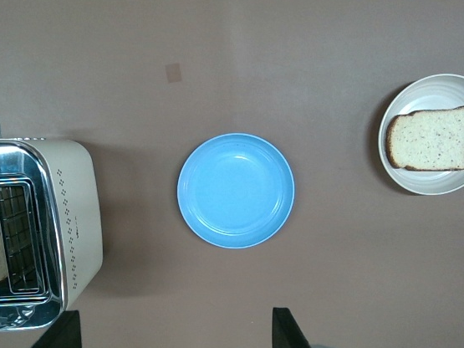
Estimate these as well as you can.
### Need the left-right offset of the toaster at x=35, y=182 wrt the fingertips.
Left: 18.9 centimeters.

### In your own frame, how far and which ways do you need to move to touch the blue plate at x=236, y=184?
Right: 7.4 centimeters, up: 4.1 centimeters, forward: 40.6 centimeters.

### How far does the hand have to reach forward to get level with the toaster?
23.3 centimeters.

